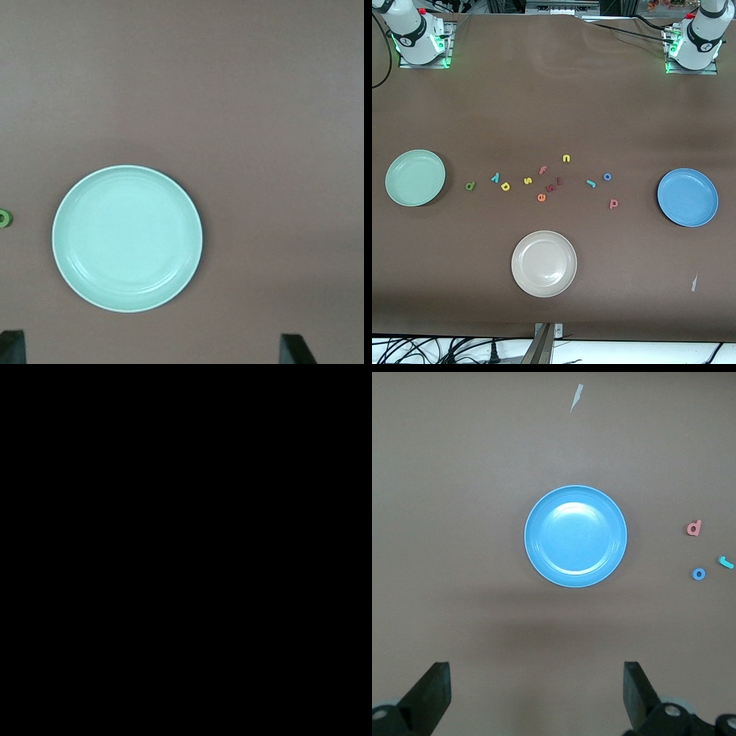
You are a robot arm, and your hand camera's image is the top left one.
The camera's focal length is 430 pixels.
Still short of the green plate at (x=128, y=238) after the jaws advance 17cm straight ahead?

Yes.

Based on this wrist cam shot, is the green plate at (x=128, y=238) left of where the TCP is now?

Yes.

